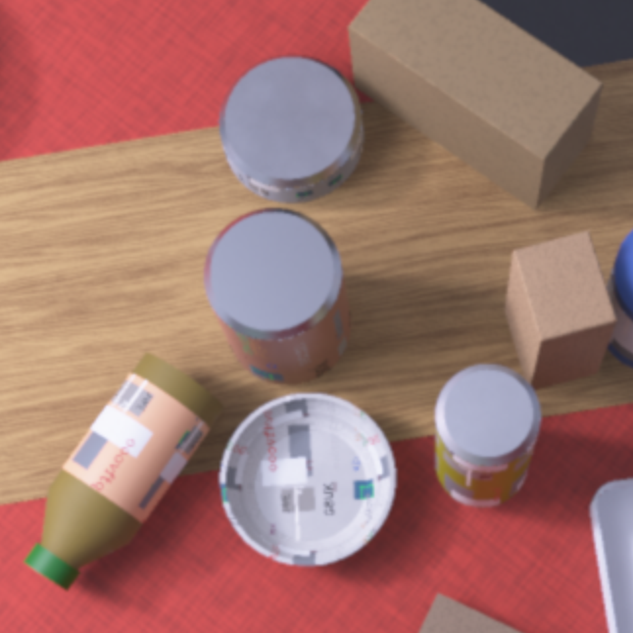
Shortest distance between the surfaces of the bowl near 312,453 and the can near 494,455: 0.024 m
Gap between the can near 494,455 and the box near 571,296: 0.025 m
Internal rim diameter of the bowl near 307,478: 0.094 m
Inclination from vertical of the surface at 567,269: 90 deg
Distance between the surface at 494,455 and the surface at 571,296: 0.099 m
